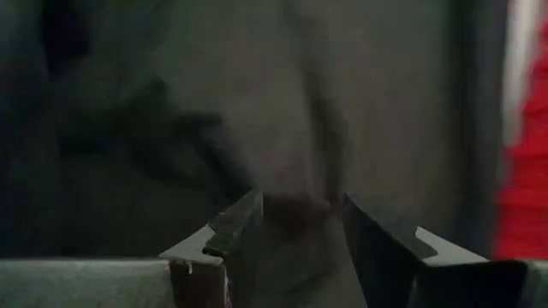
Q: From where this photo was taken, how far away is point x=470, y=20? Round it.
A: Roughly 20 centimetres.
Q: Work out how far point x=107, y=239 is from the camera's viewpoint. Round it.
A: Maybe 11 centimetres.
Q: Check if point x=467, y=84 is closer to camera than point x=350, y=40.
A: No
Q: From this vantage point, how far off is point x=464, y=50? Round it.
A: I'd estimate 19 centimetres.
